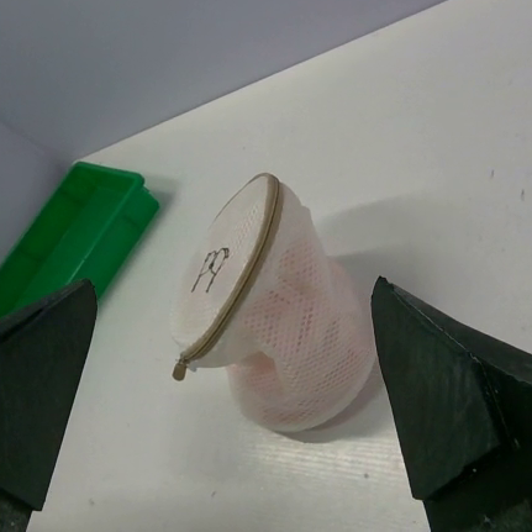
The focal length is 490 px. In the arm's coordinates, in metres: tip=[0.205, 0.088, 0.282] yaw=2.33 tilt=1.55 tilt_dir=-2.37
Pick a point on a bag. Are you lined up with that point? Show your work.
Bag: pixel (267, 310)
Where the gripper would land if lowered straight down: (480, 472)
Gap right in the image ≈ -0.082 m
Gap up in the image ≈ 0.091 m
Image right, in the arm's axes = (cos(yaw), sin(yaw)) = (cos(2.33), sin(2.33)) = (-0.688, 0.725)
Image up, in the arm's axes = (-sin(yaw), cos(yaw)) = (-0.725, -0.688)
Move = gap right · image right + gap up · image up = -0.082 · (-0.688, 0.725) + 0.091 · (-0.725, -0.688) = (-0.010, -0.122) m
Goal = tip + move = (0.205, 0.088) + (-0.010, -0.122) = (0.195, -0.034) m
Length of the move = √((-0.010)² + (-0.122)²) = 0.122 m
Lined up (within 0.02 m)? 0.122 ≥ 0.02, so no
